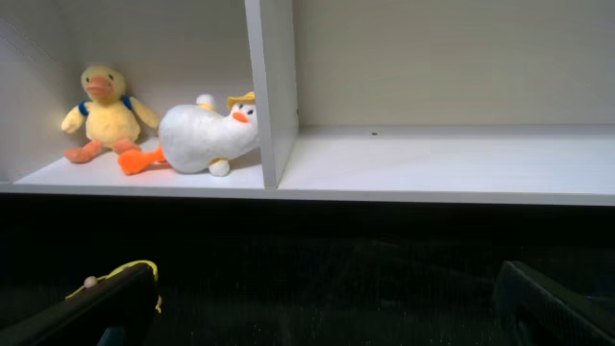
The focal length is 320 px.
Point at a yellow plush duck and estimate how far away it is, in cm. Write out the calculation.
Position in the image: (106, 111)
Edges: (72, 161), (124, 94)
Size in the image = √((124 − 72)² + (161 − 94)²) = 85 px
True size ≈ 11.4 cm
Distance = focal length × true size / size in the image = 320 × 11.4 / 85 = 42.9 cm
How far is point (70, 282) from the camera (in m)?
0.342
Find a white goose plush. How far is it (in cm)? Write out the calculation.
Position in the image: (206, 138)
Edges: (185, 105), (189, 172)
Size in the image = √((189 − 185)² + (172 − 105)²) = 67 px
True size ≈ 7.4 cm
Distance = focal length × true size / size in the image = 320 × 7.4 / 67 = 35.3 cm
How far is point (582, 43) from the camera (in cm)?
41.8
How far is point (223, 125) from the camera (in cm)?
33.4
